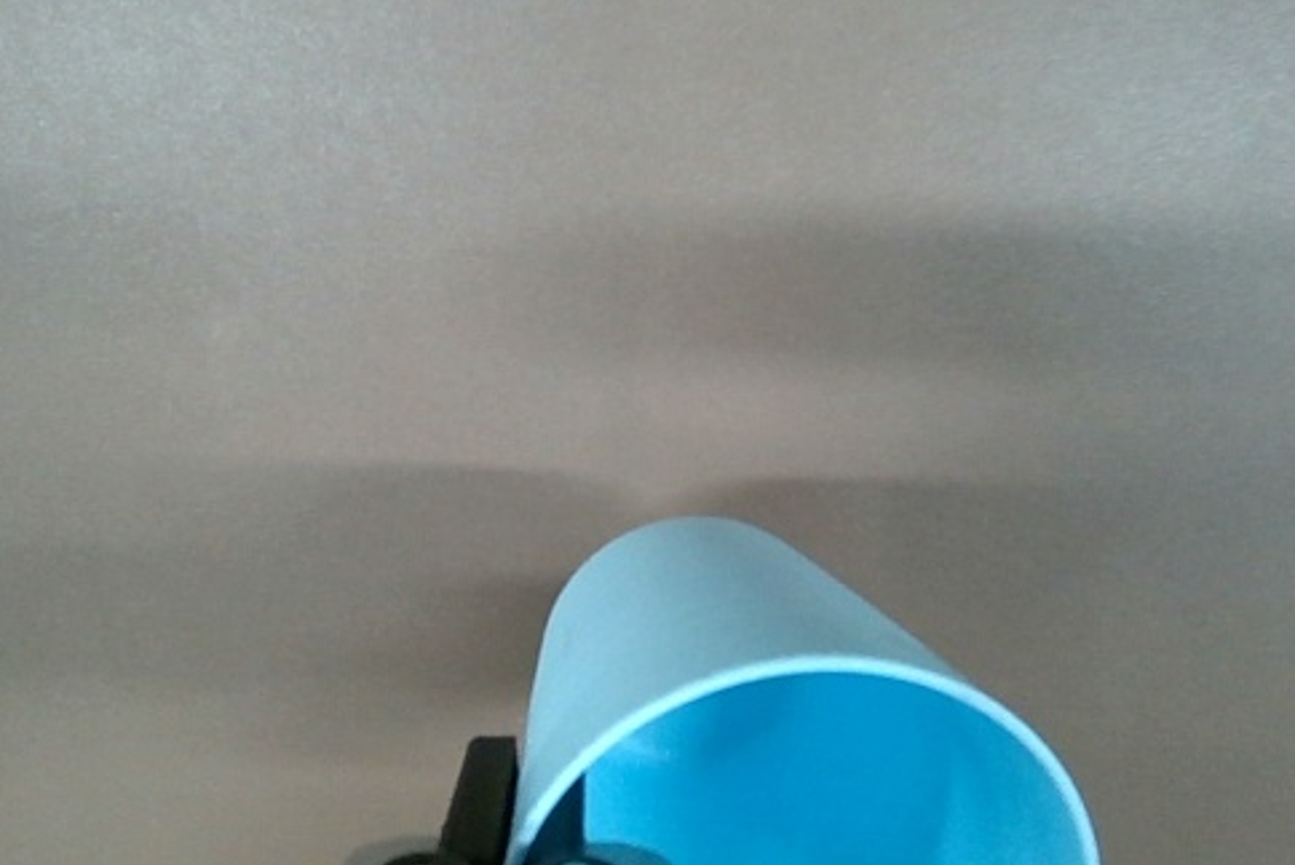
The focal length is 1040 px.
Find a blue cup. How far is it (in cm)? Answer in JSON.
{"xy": [755, 727], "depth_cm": 21.9}
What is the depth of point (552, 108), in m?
0.226
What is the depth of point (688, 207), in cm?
23.1
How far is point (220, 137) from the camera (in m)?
0.227
